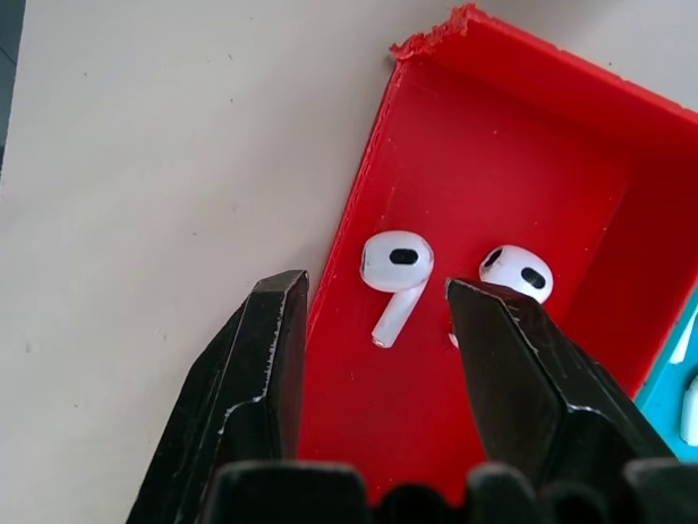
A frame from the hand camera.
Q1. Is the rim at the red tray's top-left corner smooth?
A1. No, it's rough and jagged.

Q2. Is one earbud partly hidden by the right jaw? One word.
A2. Yes

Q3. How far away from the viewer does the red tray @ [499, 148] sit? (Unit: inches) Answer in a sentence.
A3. The distance between the lens and the red tray @ [499, 148] is 4.7 inches.

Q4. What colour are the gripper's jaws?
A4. Black.

